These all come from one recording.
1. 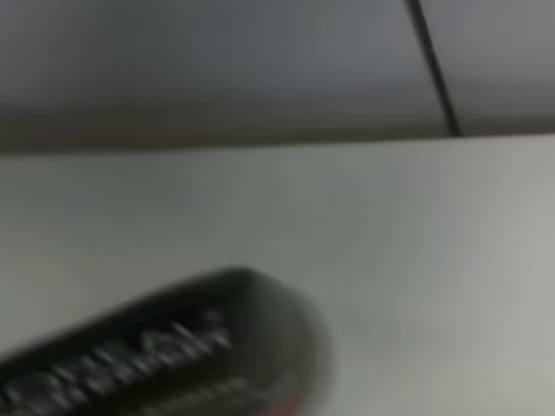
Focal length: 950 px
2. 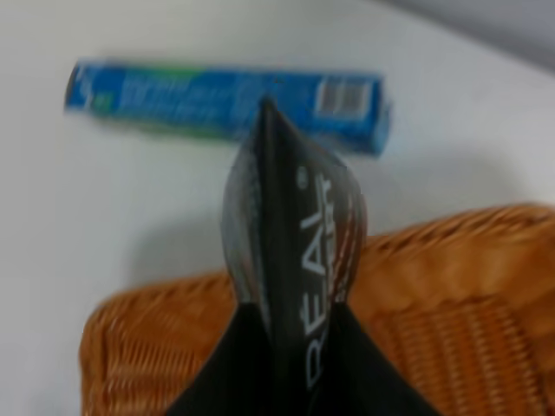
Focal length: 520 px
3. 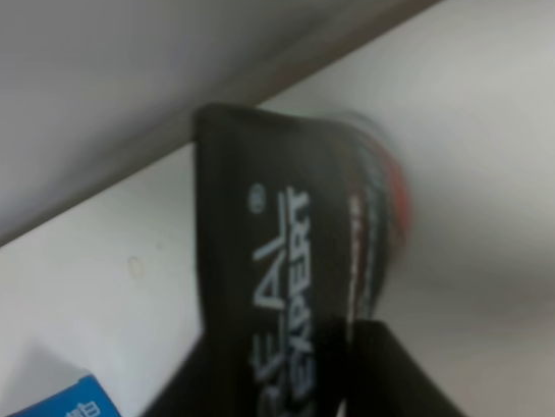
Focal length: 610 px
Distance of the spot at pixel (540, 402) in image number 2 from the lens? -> 32.1cm.
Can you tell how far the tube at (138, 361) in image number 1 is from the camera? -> 18.7cm.
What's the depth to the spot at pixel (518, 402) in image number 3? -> 18.0cm.
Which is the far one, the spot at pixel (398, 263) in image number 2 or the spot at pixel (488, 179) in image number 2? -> The spot at pixel (488, 179) in image number 2.
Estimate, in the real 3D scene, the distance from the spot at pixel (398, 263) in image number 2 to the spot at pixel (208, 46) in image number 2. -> 26.0cm.
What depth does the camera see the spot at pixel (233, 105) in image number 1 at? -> 30.1cm.
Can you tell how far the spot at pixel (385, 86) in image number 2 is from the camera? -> 39.8cm.
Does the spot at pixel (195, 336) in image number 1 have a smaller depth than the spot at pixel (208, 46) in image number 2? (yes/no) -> Yes.
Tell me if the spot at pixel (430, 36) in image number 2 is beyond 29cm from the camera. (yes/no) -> Yes.
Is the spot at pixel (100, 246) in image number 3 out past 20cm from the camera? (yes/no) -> Yes.
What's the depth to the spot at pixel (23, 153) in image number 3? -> 22.5cm.
